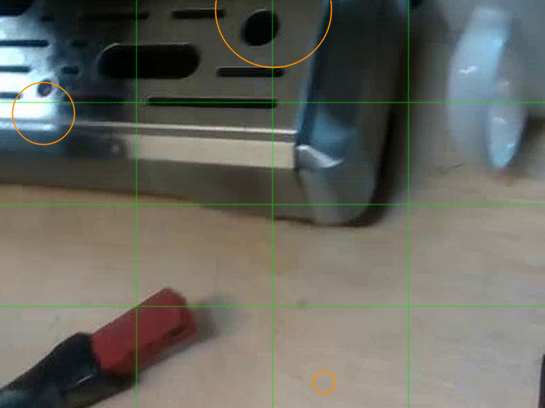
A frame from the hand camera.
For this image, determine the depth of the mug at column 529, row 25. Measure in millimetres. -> 313 mm.
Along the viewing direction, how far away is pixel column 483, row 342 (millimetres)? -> 345 mm.
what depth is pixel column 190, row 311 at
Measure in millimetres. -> 383 mm.
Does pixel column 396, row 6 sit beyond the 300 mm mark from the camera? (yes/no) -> Yes.
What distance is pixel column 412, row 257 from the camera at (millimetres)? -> 372 mm.
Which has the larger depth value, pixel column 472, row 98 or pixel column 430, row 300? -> Pixel column 430, row 300.
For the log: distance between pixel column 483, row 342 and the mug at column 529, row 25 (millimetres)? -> 126 mm.
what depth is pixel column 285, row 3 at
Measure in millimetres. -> 387 mm.
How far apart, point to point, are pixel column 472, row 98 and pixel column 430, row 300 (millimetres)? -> 94 mm.
